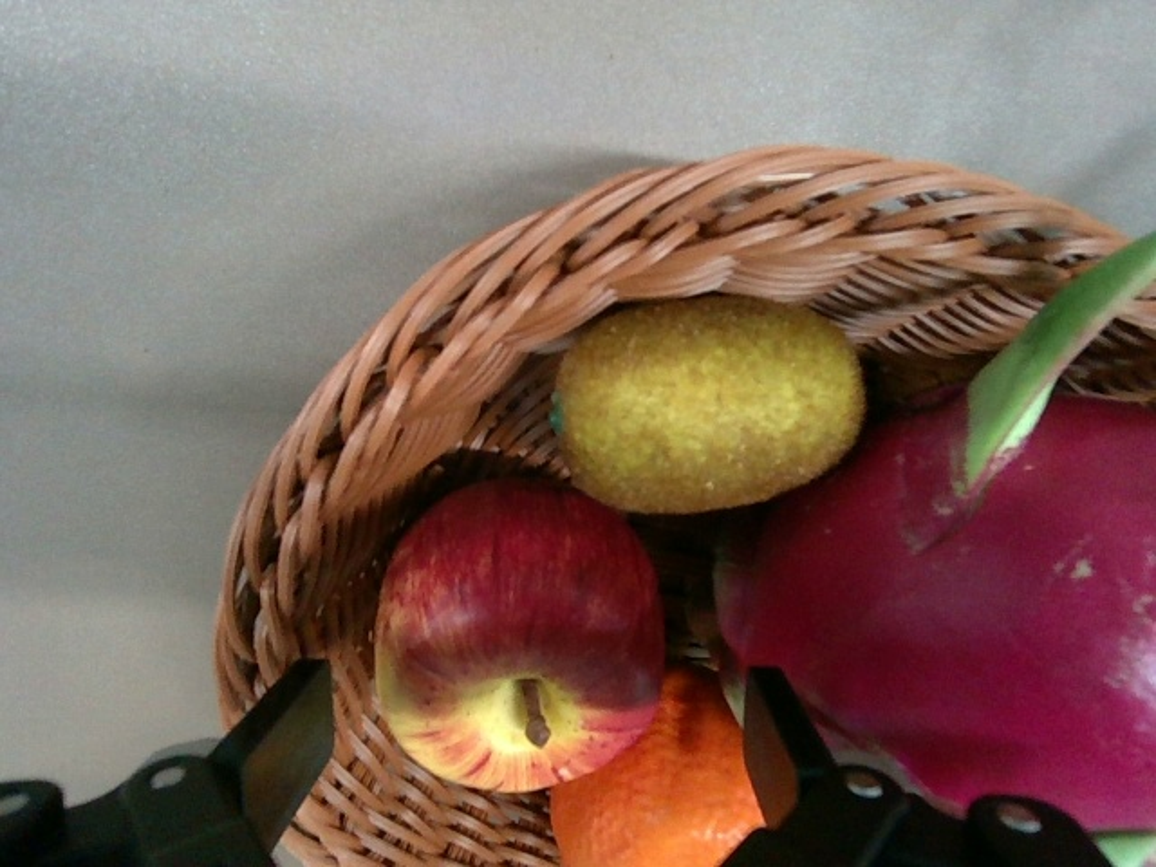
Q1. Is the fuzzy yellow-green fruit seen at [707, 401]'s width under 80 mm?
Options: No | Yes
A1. Yes

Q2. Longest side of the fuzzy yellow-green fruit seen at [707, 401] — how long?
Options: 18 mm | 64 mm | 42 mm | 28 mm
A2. 64 mm

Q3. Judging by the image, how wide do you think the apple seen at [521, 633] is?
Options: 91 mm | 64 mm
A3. 64 mm

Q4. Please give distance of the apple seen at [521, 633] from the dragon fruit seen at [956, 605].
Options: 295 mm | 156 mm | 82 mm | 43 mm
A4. 82 mm

